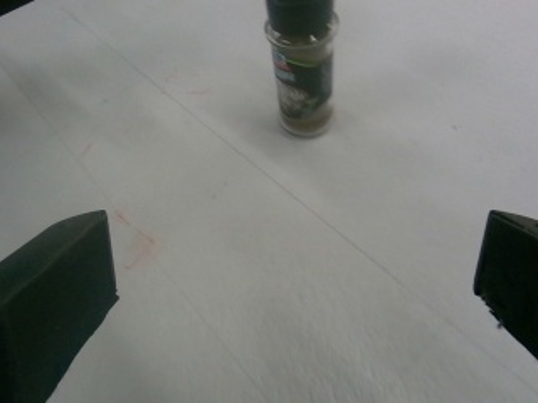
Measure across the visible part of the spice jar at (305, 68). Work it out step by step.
Real size ≈ 3.5 cm
Edge pixels: (274, 68), (332, 68)
Size in the image = 332 - 274 = 58 px
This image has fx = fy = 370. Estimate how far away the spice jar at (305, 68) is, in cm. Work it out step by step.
Depth = focal length · real size / size in the image = 370 · 3.5 / 58 = 22.3 cm
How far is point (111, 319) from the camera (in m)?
0.211
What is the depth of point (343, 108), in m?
0.277
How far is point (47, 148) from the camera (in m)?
0.297
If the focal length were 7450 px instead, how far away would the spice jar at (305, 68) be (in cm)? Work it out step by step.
Depth = focal length · real size / size in the image = 7450 · 3.5 / 58 = 449.6 cm
